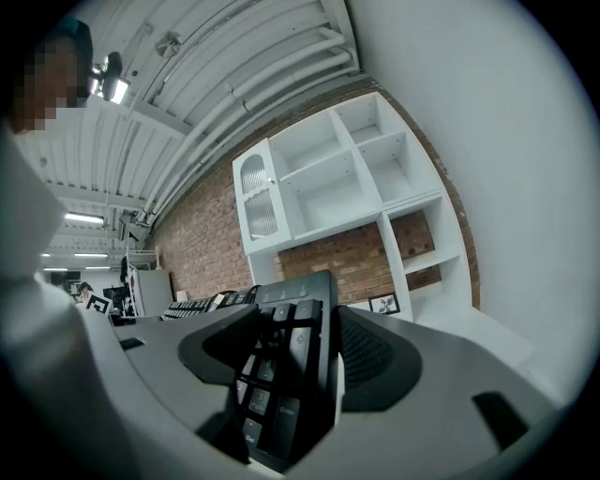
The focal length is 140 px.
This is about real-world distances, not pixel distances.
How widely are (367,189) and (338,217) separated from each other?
9.69 inches

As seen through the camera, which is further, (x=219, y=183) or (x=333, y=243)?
(x=219, y=183)

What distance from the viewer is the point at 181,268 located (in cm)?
165.5

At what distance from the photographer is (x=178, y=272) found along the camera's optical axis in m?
1.692

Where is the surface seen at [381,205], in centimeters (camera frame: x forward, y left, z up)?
(51.7, -32.4, 12.3)

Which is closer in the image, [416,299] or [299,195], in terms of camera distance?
[416,299]

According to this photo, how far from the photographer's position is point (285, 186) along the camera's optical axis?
761mm

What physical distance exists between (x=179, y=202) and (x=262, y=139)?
1.728 m

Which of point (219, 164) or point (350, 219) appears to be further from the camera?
point (219, 164)

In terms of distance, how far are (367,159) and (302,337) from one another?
0.847 metres

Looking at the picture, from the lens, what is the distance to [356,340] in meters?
0.078

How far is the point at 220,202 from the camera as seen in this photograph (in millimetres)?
1351

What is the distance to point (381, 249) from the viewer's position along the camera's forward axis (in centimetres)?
77.4

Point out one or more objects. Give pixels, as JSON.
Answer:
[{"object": "keyboard", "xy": [286, 376]}]

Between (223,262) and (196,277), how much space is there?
0.609 m

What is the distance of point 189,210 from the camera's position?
1634mm

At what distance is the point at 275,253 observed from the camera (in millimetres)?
1048

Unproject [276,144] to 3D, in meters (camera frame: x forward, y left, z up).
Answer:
(0.810, 0.155, 0.588)
